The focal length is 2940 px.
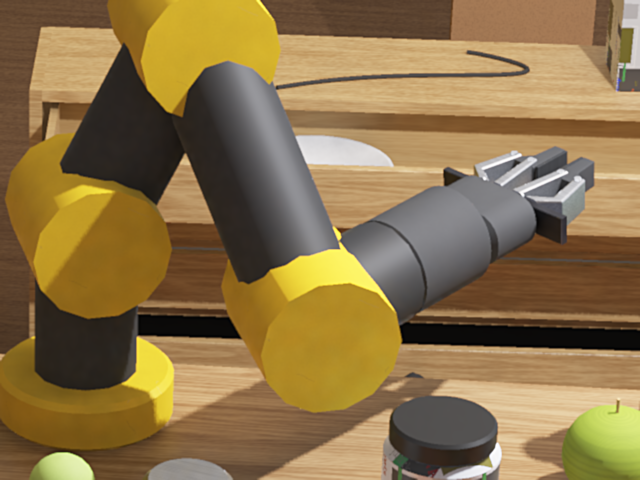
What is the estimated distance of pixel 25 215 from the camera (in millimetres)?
1928

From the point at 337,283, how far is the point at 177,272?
1416 millimetres

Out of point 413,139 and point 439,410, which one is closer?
point 439,410

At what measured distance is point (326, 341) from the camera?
6.021ft

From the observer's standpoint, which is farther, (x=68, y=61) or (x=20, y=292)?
(x=20, y=292)

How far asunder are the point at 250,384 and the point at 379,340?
9.11 inches

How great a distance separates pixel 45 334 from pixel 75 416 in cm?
5.9

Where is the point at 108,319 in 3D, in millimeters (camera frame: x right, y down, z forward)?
(-140, 53, 1947)

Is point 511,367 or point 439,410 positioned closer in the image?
point 439,410

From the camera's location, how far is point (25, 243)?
1920 millimetres

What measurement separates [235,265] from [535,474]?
0.256 metres

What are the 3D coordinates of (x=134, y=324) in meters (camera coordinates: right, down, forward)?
(-0.124, 0.057, 1.972)

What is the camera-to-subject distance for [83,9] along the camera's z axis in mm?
4561

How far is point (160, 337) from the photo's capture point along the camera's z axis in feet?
10.548

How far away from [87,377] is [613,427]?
0.351 metres

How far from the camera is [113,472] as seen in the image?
6.360 ft

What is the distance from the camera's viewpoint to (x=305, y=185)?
6.145 ft

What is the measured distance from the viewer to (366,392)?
1860 millimetres

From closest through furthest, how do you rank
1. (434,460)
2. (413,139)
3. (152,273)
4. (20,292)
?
(434,460) → (152,273) → (413,139) → (20,292)

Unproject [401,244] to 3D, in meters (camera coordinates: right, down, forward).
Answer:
(0.053, 0.003, 1.895)

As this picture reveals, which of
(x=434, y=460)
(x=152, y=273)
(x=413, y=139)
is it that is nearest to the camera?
(x=434, y=460)

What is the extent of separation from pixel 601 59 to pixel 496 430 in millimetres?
1612

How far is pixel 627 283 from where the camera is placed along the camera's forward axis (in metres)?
3.241
